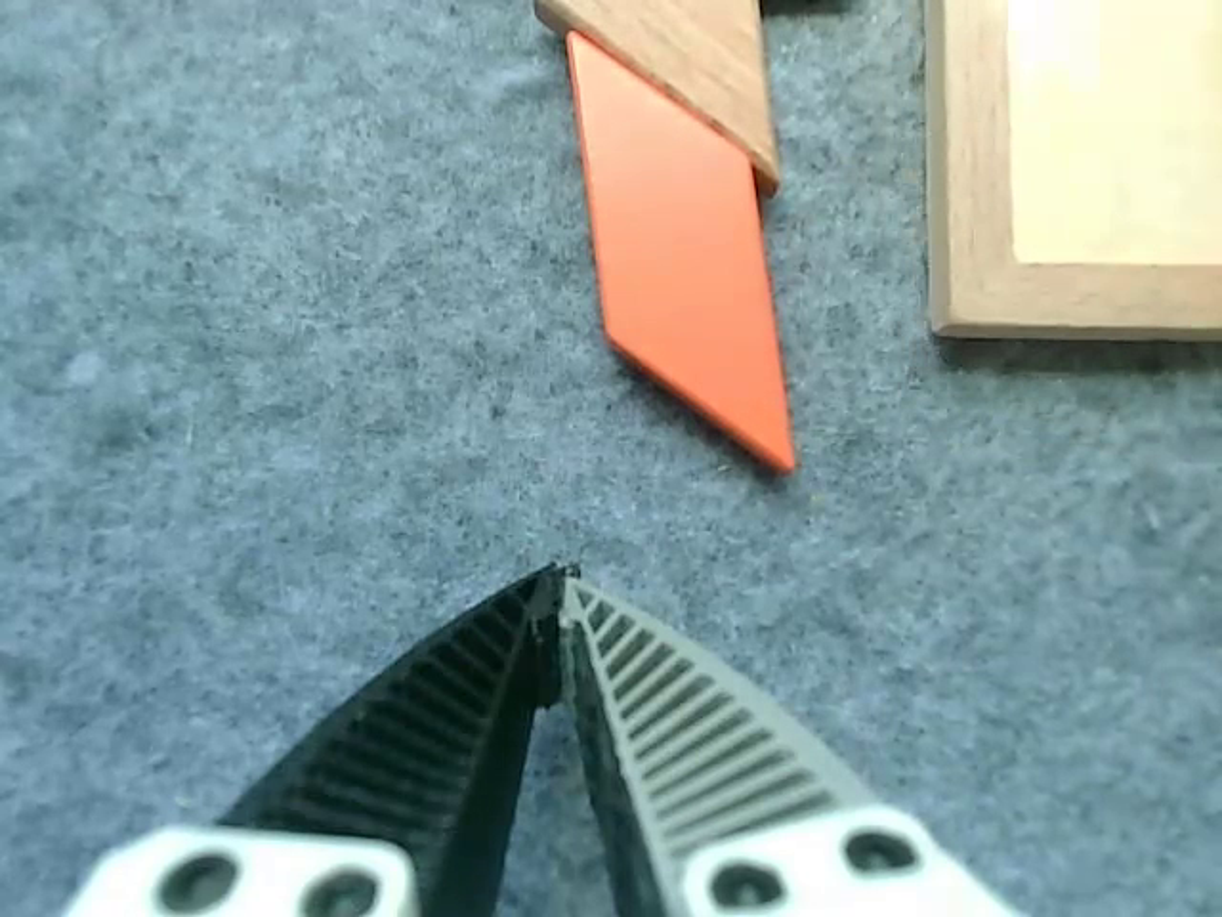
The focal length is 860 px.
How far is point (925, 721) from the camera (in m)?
0.132
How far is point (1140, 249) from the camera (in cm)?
13.3
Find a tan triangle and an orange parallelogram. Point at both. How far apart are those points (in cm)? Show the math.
Tan triangle: pixel (697, 48), depth ≈ 13.1 cm
Orange parallelogram: pixel (680, 262), depth ≈ 12.8 cm
Offset across the image ≈ 3.3 cm
Depth offset = 13.1 - 12.8 = 0.3 cm
Distance = √(offset across the image² + depth offset²) = √(3.3² + 0.3²) = 3.3 cm
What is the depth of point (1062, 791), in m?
0.131
